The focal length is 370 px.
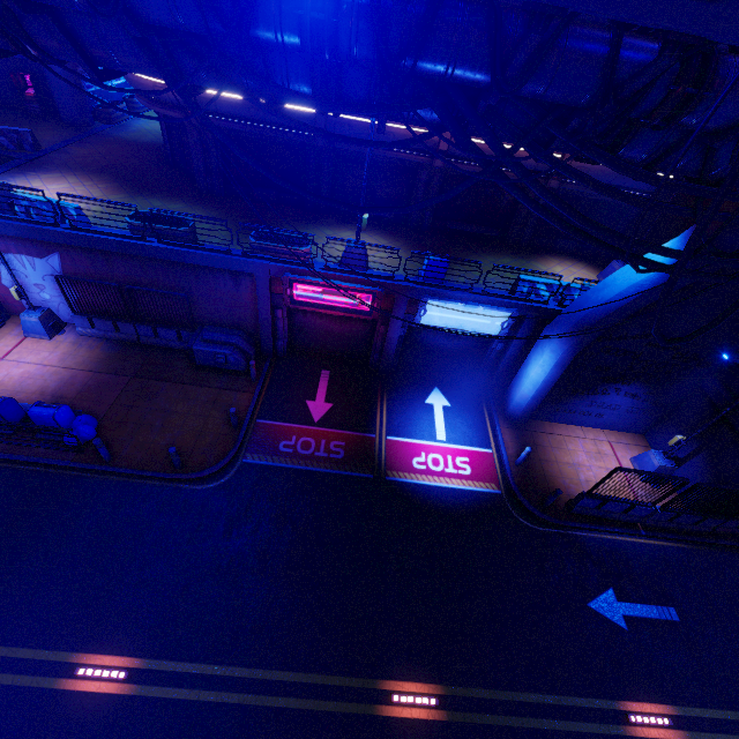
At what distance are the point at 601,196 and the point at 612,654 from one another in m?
17.8

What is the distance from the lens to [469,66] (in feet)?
16.3

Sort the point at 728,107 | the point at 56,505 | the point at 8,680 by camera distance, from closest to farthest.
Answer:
the point at 728,107 → the point at 8,680 → the point at 56,505

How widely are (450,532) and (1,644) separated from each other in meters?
12.1

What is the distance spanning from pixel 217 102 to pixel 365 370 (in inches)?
481

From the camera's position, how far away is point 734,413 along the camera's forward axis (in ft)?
41.3

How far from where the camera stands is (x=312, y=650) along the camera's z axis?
961 centimetres

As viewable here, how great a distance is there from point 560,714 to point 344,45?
1481cm

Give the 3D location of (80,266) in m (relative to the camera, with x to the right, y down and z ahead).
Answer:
(-11.13, -3.98, 14.22)

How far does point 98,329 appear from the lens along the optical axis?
15.7m

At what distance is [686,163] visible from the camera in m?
6.66

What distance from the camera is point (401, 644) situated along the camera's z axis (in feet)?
32.7

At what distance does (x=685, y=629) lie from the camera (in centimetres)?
1127

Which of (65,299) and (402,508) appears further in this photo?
(65,299)

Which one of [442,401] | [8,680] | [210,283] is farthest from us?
[442,401]

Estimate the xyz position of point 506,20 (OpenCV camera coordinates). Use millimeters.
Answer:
(1740, -4442, 4699)

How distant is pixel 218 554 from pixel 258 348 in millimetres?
8694

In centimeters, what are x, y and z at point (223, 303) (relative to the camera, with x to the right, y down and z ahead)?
(-596, -271, 1507)

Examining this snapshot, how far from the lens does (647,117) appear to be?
5.37 m

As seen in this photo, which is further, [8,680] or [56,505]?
[56,505]

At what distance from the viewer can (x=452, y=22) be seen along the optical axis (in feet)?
15.4

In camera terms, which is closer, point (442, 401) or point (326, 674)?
point (326, 674)

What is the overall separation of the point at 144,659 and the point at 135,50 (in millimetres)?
12686
